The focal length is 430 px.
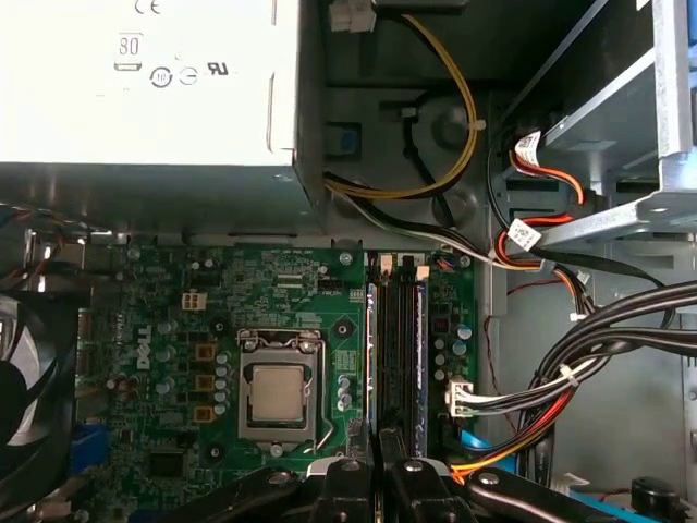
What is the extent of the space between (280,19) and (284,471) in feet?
0.415

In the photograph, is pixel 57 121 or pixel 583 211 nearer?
pixel 57 121

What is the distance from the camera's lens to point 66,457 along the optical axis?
0.676 feet

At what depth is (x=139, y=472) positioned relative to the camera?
25.7 centimetres

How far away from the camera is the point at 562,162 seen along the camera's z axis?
0.760 ft

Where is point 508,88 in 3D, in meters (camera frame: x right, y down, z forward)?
(0.101, -0.113, 0.270)

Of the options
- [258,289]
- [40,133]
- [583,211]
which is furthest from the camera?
[258,289]

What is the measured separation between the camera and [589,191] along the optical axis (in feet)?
0.650

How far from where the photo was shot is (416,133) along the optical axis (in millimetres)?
281

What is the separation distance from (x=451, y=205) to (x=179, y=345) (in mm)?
191

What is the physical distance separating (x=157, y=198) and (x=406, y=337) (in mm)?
154

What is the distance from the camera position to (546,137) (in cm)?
20.9

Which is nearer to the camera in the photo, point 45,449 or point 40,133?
point 40,133

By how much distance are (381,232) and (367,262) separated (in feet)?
0.082

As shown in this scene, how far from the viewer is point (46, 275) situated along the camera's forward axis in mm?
223

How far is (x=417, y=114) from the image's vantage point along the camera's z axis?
279 millimetres

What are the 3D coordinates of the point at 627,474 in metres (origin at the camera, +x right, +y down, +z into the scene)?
(0.181, 0.133, 0.275)

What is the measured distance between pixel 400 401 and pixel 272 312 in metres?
0.092

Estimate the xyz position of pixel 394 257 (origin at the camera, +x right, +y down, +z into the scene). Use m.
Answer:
(0.028, -0.006, 0.257)

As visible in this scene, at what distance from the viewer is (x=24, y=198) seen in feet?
0.593

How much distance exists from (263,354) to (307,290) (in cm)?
4.7

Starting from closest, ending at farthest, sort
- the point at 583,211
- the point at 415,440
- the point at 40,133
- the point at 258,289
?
the point at 40,133, the point at 583,211, the point at 415,440, the point at 258,289

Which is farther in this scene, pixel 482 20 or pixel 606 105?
pixel 482 20
